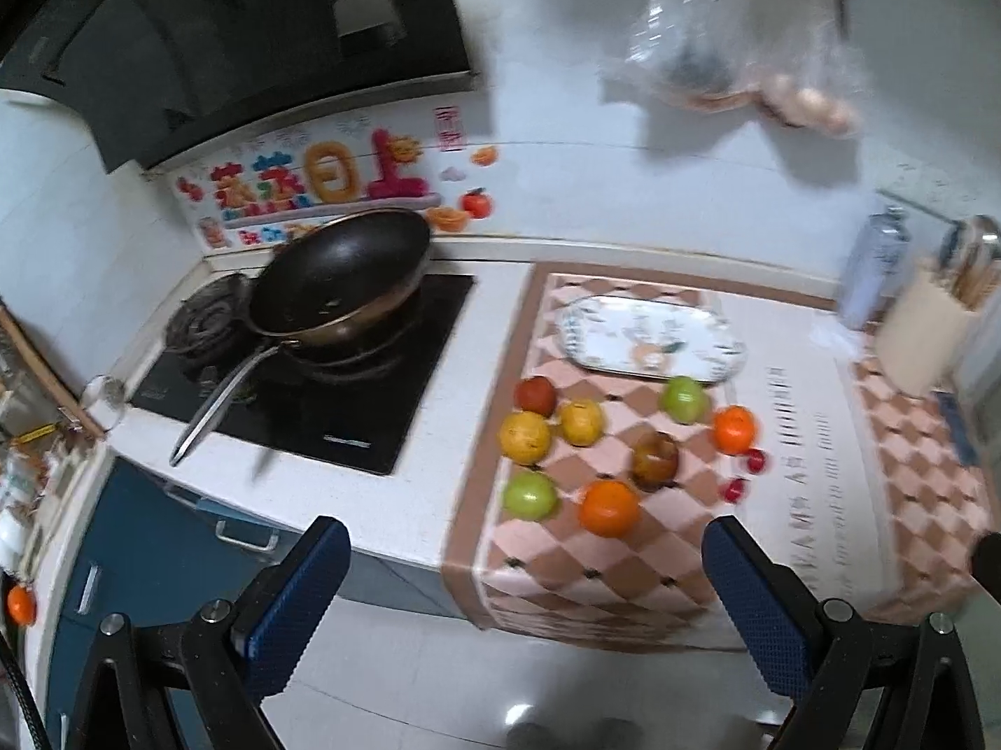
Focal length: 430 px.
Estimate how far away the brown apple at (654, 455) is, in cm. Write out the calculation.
Physical span ≈ 6.6 cm
Edges: (654, 431), (654, 489)
Span in pixels = 489 - 431 = 58 px
Depth = focal length · physical span / span in pixels = 430 · 6.6 / 58 = 48.9 cm
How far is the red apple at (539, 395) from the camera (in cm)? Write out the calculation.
Physical span ≈ 5.3 cm
Edges: (515, 388), (556, 401)
Span in pixels = √((556 - 515)² + (401 - 388)²) = 43 px
Depth = focal length · physical span / span in pixels = 430 · 5.3 / 43 = 53.0 cm
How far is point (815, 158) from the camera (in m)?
0.498
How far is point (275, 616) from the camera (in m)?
0.068
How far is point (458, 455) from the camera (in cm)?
53.5
